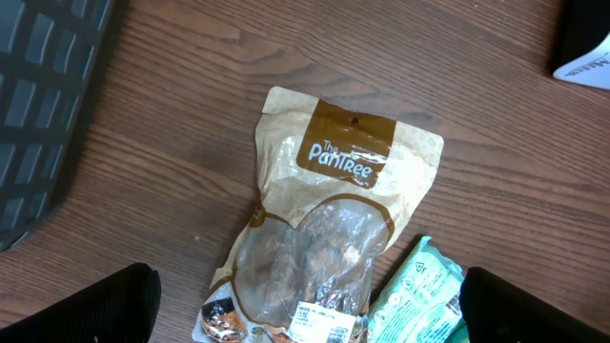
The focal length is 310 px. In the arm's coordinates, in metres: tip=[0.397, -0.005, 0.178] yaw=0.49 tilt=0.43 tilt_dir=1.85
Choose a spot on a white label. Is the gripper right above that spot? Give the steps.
White label: at (320, 325)
Spot straight below the gripper: (286, 208)
Offset right in the picture ~ 0.027 m
Offset up in the picture ~ -0.095 m
Picture right, in the arm's axes = (cos(yaw), sin(yaw)) = (cos(0.49), sin(0.49)) = (0.882, 0.471)
Picture up, in the arm's axes = (-sin(yaw), cos(yaw)) = (-0.471, 0.882)
Move = offset right * picture right + offset up * picture up = 0.027 * (0.882, 0.471) + (-0.095) * (-0.471, 0.882) = (0.069, -0.071) m
New position = tip + move = (0.397, -0.005) + (0.069, -0.071) = (0.466, -0.076) m
Distance to move = sqrt(0.069**2 + (-0.071)**2) = 0.099 m
Lined up (within 0.02 m)? 0.099 >= 0.02, so no
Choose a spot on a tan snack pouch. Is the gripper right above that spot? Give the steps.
Tan snack pouch: at (348, 162)
Spot straight below the gripper: (286, 208)
Offset right in the picture ~ 0.050 m
Offset up in the picture ~ 0.036 m
Picture right, in the arm's axes = (cos(yaw), sin(yaw)) = (cos(0.49), sin(0.49)) = (0.882, 0.471)
Picture up, in the arm's axes = (-sin(yaw), cos(yaw)) = (-0.471, 0.882)
Move = offset right * picture right + offset up * picture up = 0.050 * (0.882, 0.471) + 0.036 * (-0.471, 0.882) = (0.027, 0.055) m
New position = tip + move = (0.397, -0.005) + (0.027, 0.055) = (0.424, 0.050) m
Distance to move = sqrt(0.027**2 + 0.055**2) = 0.061 m
Lined up (within 0.02 m)? 0.061 >= 0.02, so no
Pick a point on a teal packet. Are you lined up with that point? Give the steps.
Teal packet: at (416, 312)
Spot straight below the gripper: (286, 208)
Offset right in the picture ~ 0.113 m
Offset up in the picture ~ -0.096 m
Picture right, in the arm's axes = (cos(yaw), sin(yaw)) = (cos(0.49), sin(0.49)) = (0.882, 0.471)
Picture up, in the arm's axes = (-sin(yaw), cos(yaw)) = (-0.471, 0.882)
Move = offset right * picture right + offset up * picture up = 0.113 * (0.882, 0.471) + (-0.096) * (-0.471, 0.882) = (0.145, -0.031) m
New position = tip + move = (0.397, -0.005) + (0.145, -0.031) = (0.542, -0.036) m
Distance to move = sqrt(0.145**2 + (-0.031)**2) = 0.148 m
Lined up (within 0.02 m)? 0.148 >= 0.02, so no
